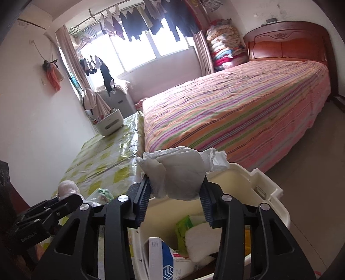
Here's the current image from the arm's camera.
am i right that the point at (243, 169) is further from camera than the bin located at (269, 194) Yes.
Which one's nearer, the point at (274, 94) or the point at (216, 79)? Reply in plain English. The point at (274, 94).
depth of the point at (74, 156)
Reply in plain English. About 0.995 m from the camera.
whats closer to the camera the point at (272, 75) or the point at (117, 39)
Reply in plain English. I'd say the point at (272, 75).
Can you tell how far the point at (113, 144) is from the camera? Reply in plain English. Close to 0.612 m.
